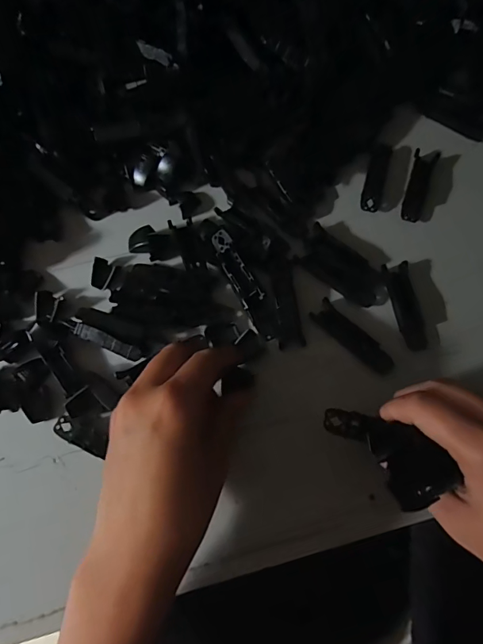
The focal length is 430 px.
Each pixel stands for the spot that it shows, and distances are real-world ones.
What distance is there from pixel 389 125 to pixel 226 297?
0.207 meters

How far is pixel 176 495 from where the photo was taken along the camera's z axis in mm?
203

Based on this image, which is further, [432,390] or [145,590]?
[432,390]

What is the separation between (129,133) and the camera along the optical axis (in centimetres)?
34.8

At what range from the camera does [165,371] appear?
0.764 feet

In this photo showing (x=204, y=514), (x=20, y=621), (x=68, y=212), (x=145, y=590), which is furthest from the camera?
(x=68, y=212)

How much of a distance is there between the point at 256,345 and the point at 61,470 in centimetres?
15.2

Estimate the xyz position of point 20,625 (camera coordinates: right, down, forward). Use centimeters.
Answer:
(-12.9, 17.7, 25.2)

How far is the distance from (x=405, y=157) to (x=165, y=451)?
0.991 ft

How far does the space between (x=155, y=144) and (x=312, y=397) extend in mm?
233

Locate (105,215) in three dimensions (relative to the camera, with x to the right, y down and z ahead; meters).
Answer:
(-0.109, -0.085, 0.347)

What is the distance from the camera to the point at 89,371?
0.294 meters

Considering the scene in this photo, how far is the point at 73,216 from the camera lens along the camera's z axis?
34.1 centimetres

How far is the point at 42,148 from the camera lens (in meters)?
0.334

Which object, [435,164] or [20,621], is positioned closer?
[20,621]

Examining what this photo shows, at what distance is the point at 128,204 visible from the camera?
35.0 centimetres

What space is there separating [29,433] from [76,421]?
3.3cm

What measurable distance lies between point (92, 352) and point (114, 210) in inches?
4.79

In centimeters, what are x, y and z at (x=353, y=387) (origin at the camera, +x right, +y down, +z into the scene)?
(7.6, 4.5, 29.4)

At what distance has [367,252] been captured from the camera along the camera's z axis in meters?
0.326

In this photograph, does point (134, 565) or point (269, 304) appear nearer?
point (134, 565)

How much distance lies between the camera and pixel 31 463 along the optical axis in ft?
0.933

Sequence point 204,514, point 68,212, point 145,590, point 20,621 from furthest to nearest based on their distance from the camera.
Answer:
1. point 68,212
2. point 20,621
3. point 204,514
4. point 145,590
